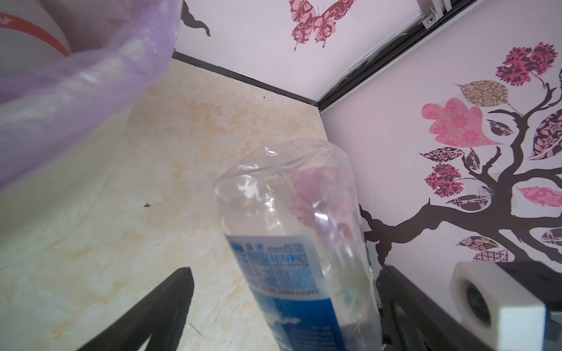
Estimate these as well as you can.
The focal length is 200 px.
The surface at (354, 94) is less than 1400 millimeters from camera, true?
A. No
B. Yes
B
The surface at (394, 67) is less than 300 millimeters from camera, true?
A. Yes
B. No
B
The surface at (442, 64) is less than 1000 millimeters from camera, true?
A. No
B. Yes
B
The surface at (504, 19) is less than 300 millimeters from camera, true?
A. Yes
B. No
B
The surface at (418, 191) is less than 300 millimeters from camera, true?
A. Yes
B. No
B
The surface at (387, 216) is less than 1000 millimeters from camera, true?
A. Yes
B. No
A
